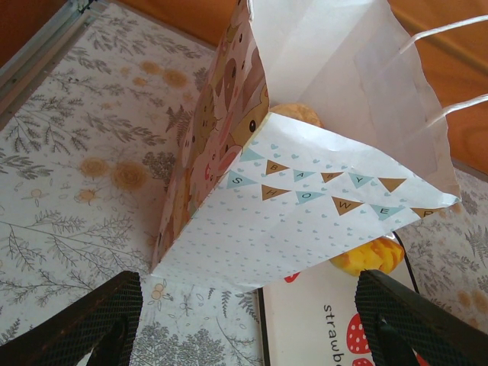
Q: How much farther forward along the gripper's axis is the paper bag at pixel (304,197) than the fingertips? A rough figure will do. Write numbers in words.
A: Three inches.
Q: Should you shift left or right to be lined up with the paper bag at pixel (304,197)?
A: Right.
